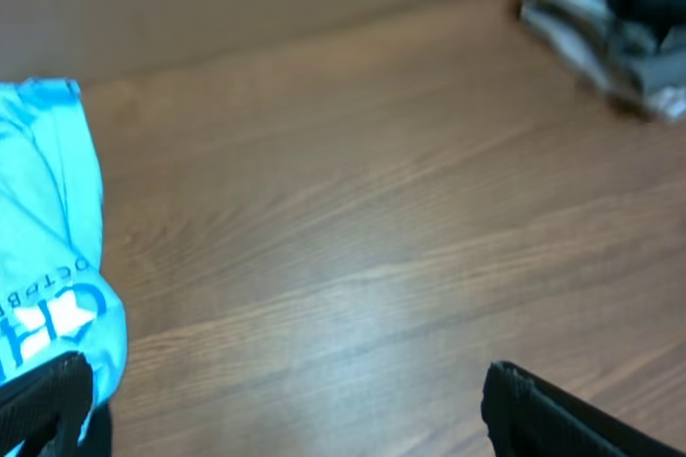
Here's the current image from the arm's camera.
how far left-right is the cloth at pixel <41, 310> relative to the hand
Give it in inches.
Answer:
Left 9.6 in.
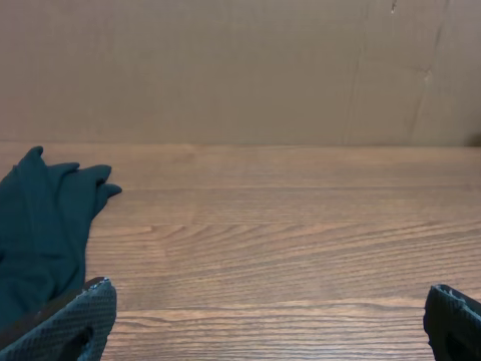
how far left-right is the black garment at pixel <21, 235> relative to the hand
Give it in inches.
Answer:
Left 10.6 in.
